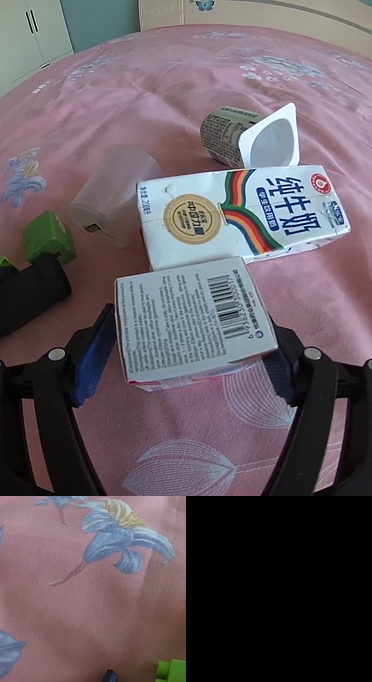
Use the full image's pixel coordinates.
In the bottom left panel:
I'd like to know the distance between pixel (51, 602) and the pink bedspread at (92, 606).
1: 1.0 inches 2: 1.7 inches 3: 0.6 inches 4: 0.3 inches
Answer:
1
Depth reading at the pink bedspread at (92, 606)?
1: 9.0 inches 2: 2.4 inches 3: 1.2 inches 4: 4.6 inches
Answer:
4
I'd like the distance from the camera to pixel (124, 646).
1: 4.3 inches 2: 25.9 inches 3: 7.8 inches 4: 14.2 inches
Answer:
1
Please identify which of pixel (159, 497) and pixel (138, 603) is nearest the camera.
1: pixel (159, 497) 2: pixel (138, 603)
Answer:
2
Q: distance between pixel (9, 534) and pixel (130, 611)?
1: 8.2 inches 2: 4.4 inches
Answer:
2
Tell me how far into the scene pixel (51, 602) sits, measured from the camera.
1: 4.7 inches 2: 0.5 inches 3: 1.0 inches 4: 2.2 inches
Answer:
1
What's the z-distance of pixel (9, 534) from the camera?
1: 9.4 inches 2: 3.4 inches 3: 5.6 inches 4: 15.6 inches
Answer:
3
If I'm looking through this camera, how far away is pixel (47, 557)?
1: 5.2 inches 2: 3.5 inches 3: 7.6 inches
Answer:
1
